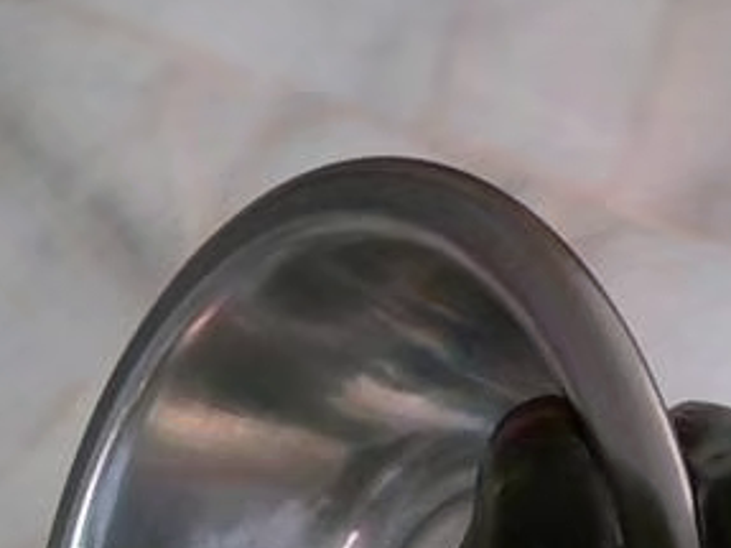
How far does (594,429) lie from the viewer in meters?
0.078

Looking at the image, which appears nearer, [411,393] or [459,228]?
[459,228]

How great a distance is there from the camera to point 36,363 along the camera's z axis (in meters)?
0.812

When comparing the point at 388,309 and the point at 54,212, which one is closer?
the point at 388,309

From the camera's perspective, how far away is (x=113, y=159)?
0.836 metres

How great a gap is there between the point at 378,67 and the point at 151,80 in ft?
0.586

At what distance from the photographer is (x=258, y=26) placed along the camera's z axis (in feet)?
2.763

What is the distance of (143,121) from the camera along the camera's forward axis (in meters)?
0.840

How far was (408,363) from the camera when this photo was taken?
151 mm

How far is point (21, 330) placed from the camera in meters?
0.820

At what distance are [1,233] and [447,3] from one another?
386 mm

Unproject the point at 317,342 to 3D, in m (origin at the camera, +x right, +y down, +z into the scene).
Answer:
(-0.007, 0.010, 0.156)

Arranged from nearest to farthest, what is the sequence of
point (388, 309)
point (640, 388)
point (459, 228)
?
point (640, 388)
point (459, 228)
point (388, 309)

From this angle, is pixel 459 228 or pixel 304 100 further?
pixel 304 100

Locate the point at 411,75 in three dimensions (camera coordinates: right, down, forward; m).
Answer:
(0.037, -0.151, 0.803)

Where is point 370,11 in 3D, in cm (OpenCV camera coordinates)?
(0.6, -20.3, 82.7)

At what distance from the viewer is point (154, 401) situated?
16.2cm

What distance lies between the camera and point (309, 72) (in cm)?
82.2

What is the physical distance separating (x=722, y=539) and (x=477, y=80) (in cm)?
74.5

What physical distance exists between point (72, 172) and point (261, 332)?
2.362 ft

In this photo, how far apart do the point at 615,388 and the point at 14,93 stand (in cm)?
85.5

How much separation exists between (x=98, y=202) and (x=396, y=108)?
23.9 cm

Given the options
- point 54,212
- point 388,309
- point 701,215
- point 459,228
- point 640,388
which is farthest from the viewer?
point 54,212
